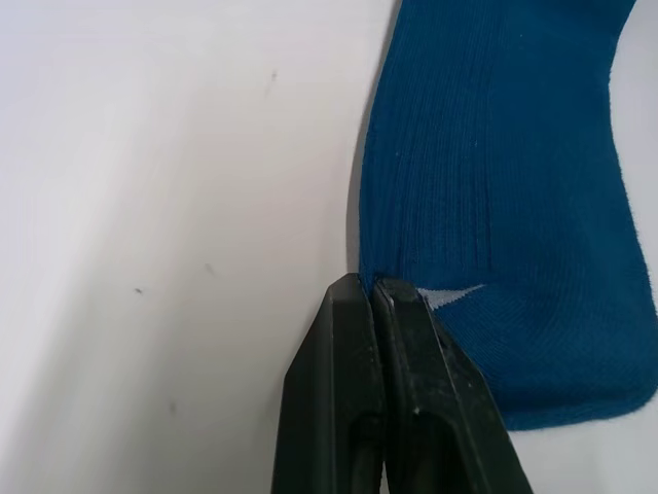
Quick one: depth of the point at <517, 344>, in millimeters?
92
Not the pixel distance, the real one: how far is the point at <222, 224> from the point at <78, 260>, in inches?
1.4
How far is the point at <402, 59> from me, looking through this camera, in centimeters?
12.4
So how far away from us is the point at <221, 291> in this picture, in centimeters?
9.7
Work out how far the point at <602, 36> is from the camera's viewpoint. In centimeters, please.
14.4
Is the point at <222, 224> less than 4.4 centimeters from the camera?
no
